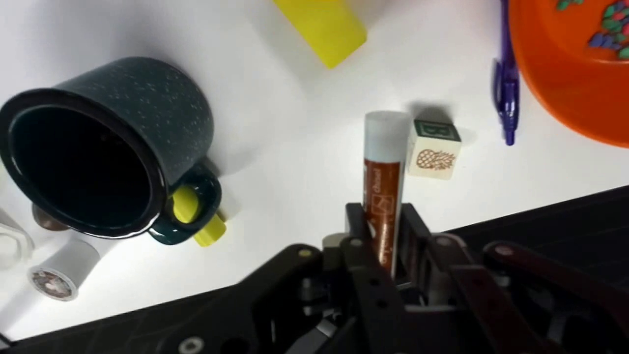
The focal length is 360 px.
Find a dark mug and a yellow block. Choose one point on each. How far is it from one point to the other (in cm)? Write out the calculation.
Dark mug: pixel (101, 136), depth ~ 26.0 cm
Yellow block: pixel (324, 20), depth ~ 20.8 cm
Gap across the image ~ 17.1 cm
Depth gap = 26.0 - 20.8 = 5.2 cm
Total distance = sqrt(gap across the image**2 + depth gap**2) = sqrt(17.1**2 + 5.2**2) = 17.9 cm
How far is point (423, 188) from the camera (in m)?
0.293
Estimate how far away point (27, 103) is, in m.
0.192
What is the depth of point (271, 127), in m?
0.281
